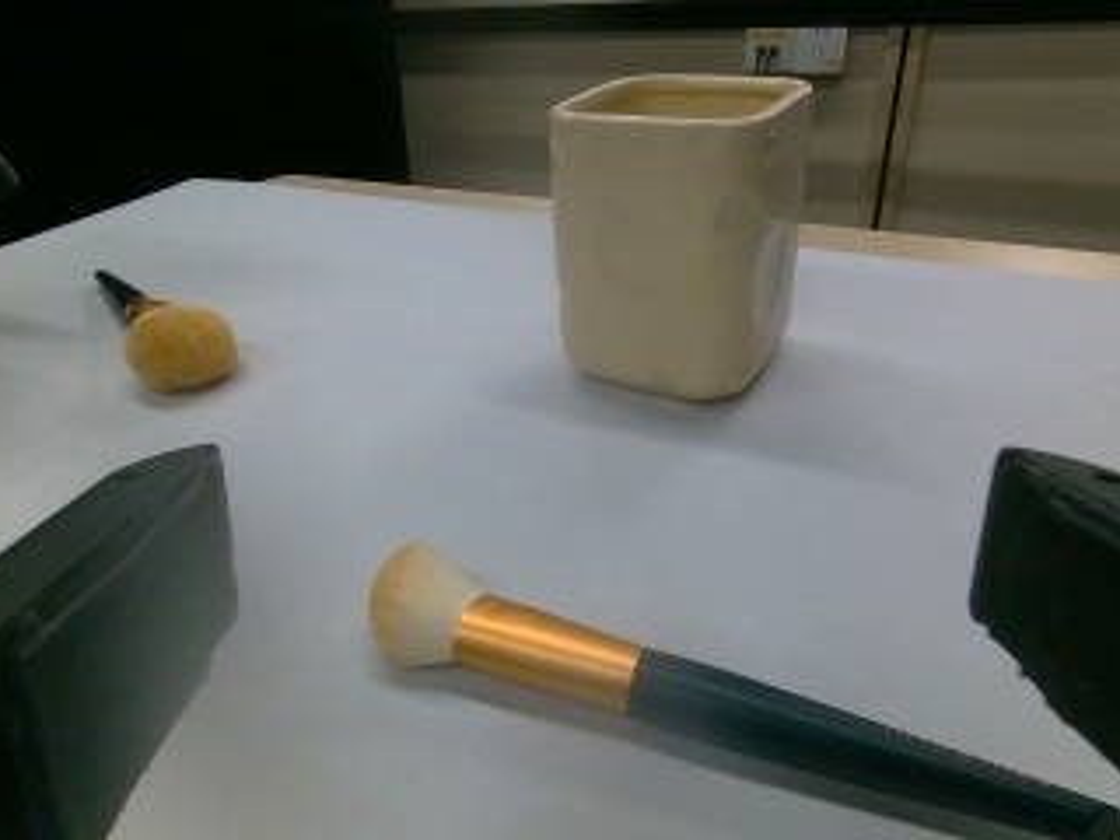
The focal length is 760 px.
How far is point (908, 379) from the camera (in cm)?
30.6
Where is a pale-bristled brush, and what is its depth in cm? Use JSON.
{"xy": [442, 621], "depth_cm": 19.5}
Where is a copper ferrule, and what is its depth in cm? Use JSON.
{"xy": [519, 642], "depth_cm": 19.0}
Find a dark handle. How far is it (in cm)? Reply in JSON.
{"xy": [698, 701], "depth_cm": 17.4}
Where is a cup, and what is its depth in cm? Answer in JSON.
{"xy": [677, 148], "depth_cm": 24.8}
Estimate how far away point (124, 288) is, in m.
0.427
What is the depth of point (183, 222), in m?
0.575
